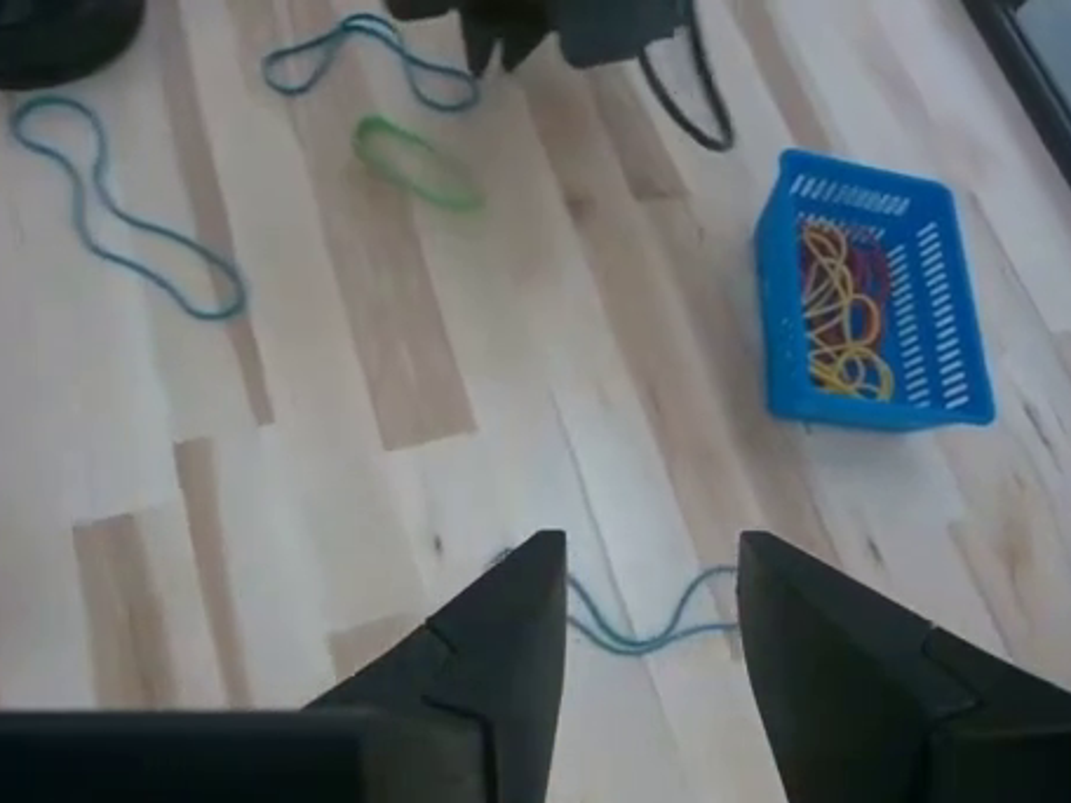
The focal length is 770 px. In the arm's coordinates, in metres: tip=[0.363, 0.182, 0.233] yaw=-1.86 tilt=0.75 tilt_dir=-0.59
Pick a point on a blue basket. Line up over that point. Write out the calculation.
Blue basket: at (896, 207)
Where the gripper would land: (458, 655)
Gap right in the image ≈ 0.242 m
Gap up in the image ≈ 0.259 m
Image right, in the arm's axes = (cos(yaw), sin(yaw)) = (cos(-1.86), sin(-1.86)) = (-0.285, -0.958)
Image up, in the arm's axes = (-sin(yaw), cos(yaw)) = (0.958, -0.285)
Move = gap right · image right + gap up · image up = 0.242 · (-0.285, -0.958) + 0.259 · (0.958, -0.285) = (0.179, -0.306) m
Target = tip + move = (0.363, 0.182) + (0.179, -0.306) = (0.542, -0.124) m
Distance to move = √(0.179² + (-0.306)²) = 0.355 m
Lined up before the move (within 0.02 m)? 0.355 ≥ 0.02, so no
